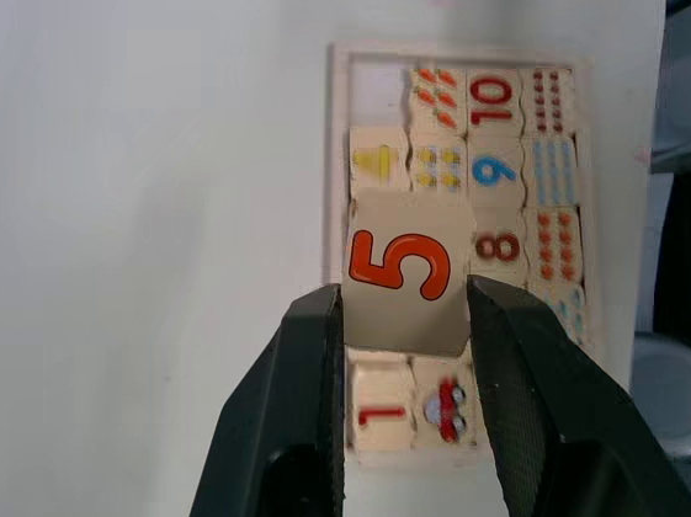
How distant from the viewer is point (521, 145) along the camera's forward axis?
0.753ft

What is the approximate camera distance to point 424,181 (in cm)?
22.5

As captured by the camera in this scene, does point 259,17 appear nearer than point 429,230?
No

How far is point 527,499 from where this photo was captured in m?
0.07

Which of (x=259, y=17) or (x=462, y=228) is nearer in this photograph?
(x=462, y=228)

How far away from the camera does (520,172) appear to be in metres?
0.23

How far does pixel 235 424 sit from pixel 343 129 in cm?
18.4

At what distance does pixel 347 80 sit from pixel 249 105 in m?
0.05

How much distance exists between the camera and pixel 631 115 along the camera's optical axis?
0.24 m

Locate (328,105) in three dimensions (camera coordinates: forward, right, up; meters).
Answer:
(0.231, -0.008, 0.074)

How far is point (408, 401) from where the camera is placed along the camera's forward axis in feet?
0.70

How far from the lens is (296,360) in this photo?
7.1 cm

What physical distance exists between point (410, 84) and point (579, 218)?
104 millimetres

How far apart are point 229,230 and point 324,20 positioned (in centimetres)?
11.4

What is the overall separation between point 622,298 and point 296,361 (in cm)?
21.1

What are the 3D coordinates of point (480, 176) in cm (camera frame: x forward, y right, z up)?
(22.7, 6.4, 3.9)

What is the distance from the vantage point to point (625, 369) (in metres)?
0.23

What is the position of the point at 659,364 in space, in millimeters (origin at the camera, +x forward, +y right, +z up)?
(351, 232, -79)

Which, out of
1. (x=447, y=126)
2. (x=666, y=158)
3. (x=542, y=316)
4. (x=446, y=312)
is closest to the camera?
(x=542, y=316)

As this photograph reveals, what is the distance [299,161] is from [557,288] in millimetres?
134

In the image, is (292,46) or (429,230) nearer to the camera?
(429,230)

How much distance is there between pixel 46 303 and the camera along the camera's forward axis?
21.6 centimetres

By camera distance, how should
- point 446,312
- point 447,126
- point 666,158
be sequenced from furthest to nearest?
1. point 666,158
2. point 447,126
3. point 446,312
